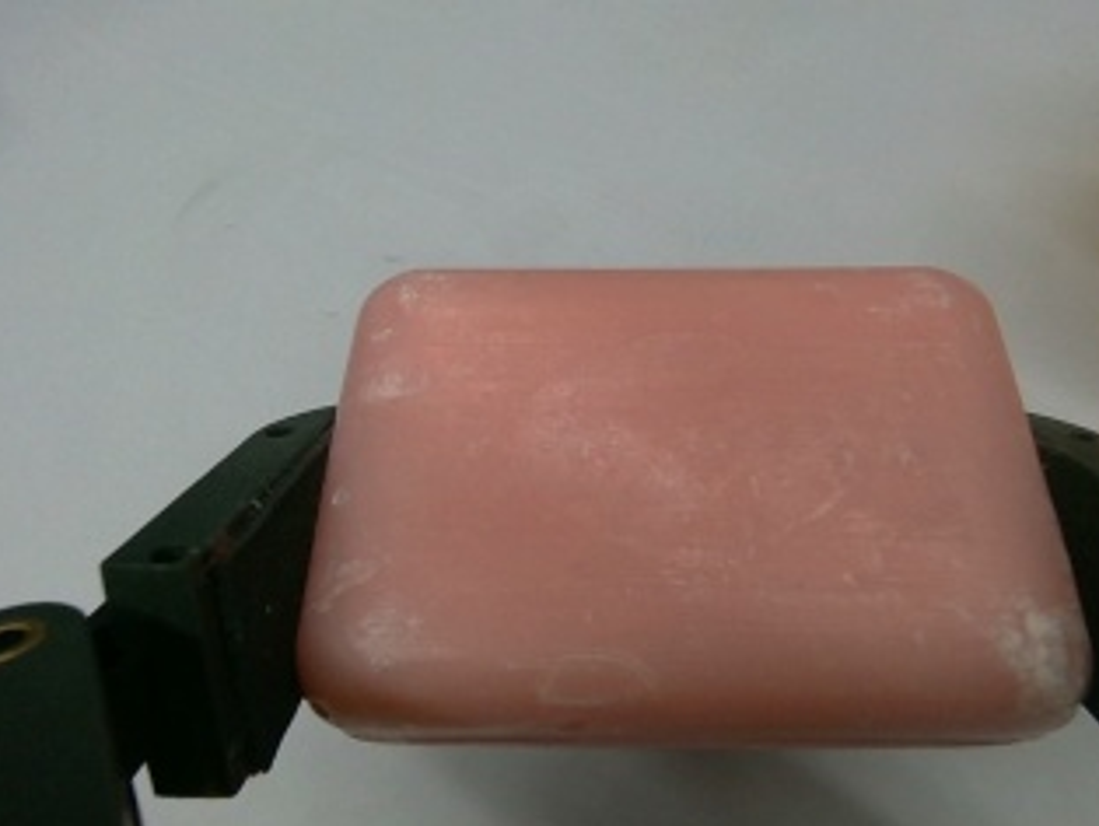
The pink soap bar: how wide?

0.050 metres.

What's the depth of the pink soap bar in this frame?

0.072 metres.

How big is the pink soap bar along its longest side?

0.071 metres.

